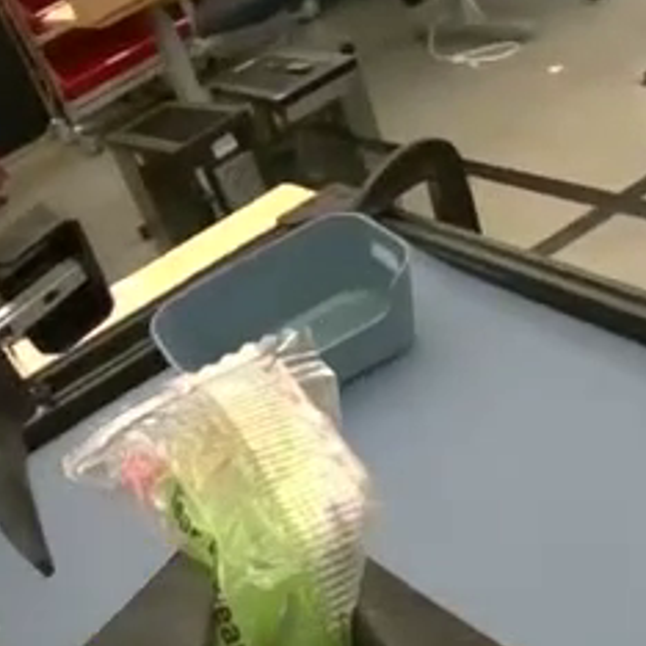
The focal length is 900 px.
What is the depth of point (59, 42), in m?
3.694
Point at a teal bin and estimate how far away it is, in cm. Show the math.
Pixel: (318, 282)
Opposite edges: (175, 296), (409, 296)
Apparent size = 409 - 175 = 234 px
Real size ~ 15.1 cm
Distance = focal length * real size / apparent size = 900 * 15.1 / 234 = 58.1 cm
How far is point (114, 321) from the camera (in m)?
0.724
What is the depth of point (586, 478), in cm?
41.0
